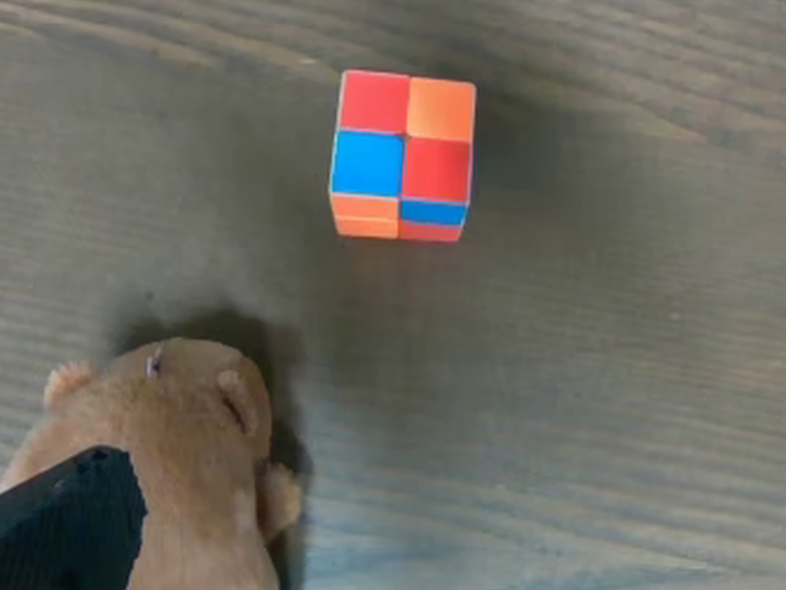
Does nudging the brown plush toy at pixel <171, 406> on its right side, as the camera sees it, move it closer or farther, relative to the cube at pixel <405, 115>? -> farther
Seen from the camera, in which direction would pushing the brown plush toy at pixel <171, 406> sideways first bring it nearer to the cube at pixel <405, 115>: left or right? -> right
